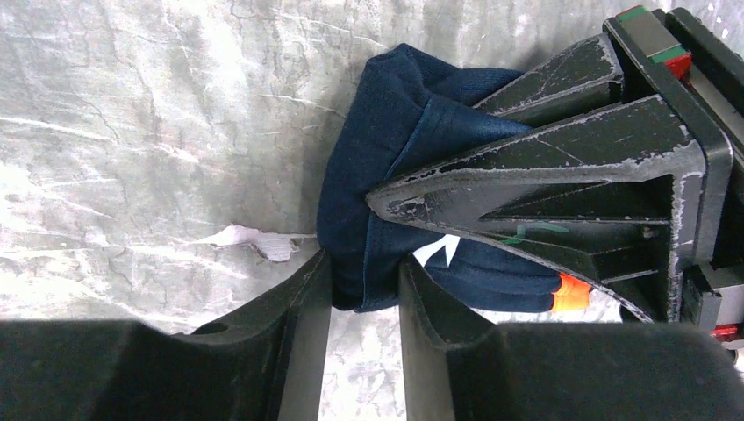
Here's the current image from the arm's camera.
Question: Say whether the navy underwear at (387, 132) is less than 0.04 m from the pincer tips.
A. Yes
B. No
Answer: B.

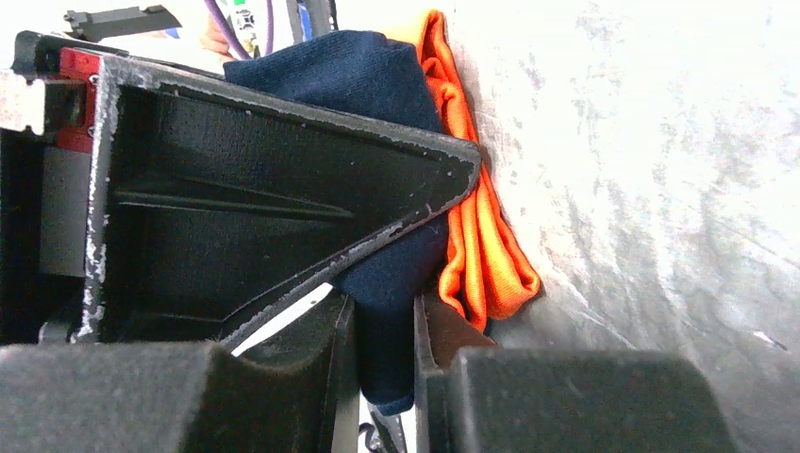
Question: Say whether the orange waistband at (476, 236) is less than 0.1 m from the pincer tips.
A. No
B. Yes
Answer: B.

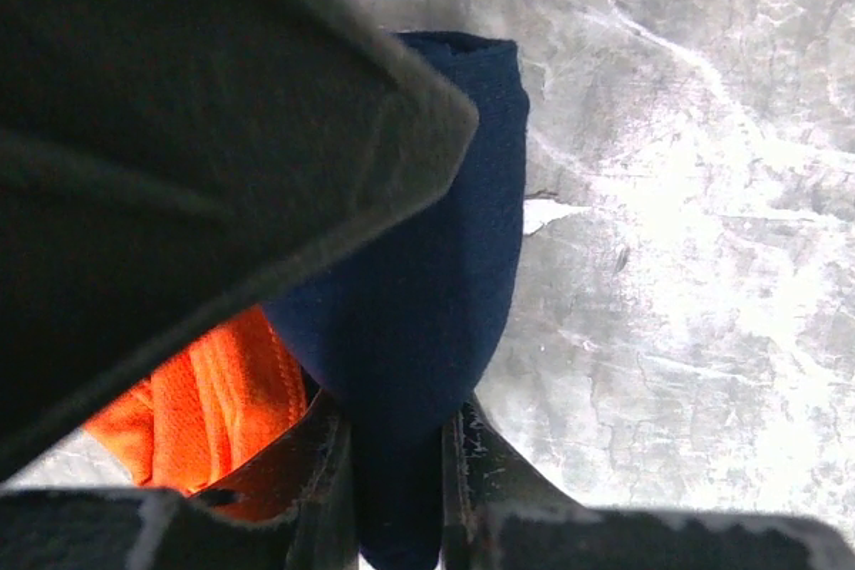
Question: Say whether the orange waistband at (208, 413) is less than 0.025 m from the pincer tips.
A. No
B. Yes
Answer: A.

